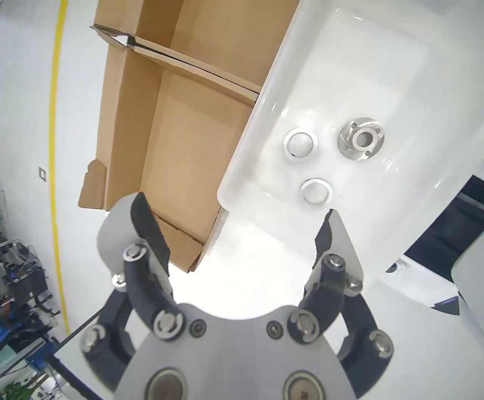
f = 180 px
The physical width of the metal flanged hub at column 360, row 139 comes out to 2 in.
